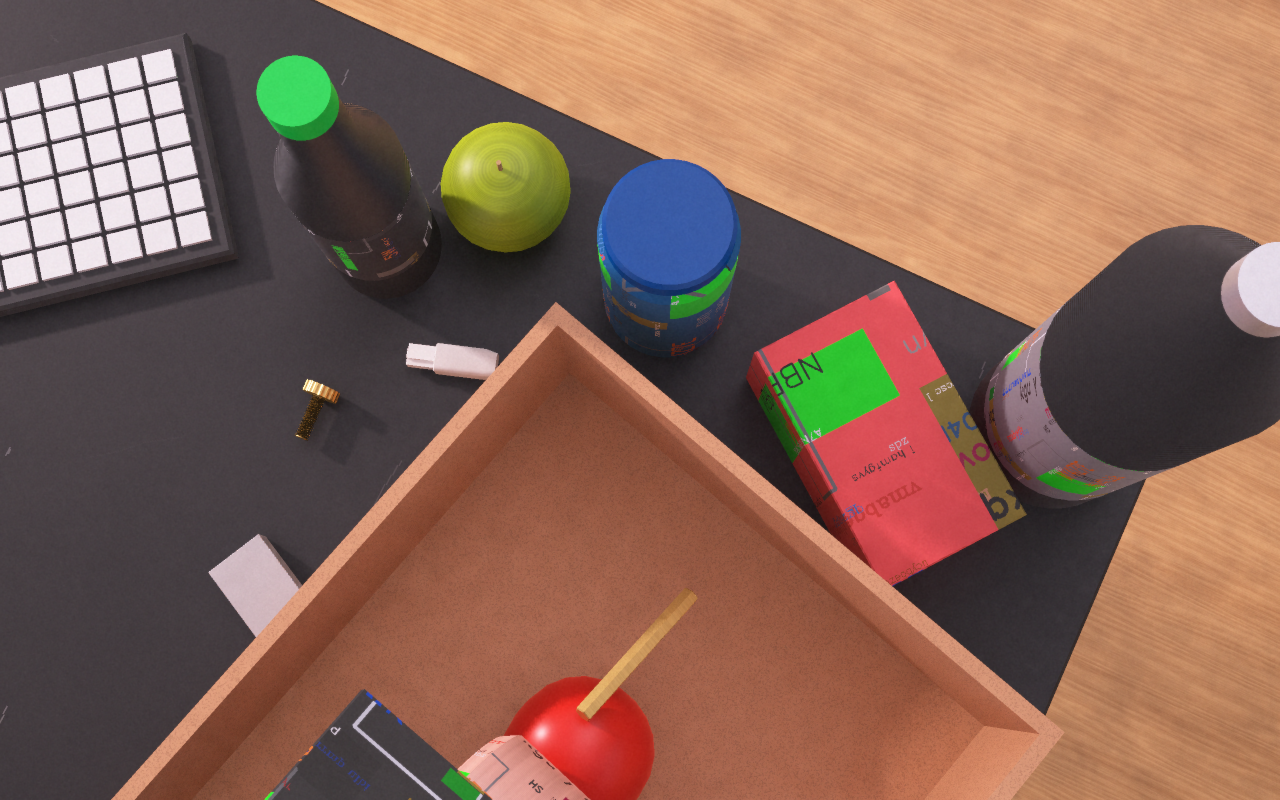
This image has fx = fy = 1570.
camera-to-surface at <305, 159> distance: 67 centimeters
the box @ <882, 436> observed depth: 77 centimeters
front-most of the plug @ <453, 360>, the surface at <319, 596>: the surface at <319, 596>
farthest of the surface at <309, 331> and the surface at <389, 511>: the surface at <309, 331>
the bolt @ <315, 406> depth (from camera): 83 centimeters
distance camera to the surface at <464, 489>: 83 centimeters
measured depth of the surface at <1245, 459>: 153 centimeters
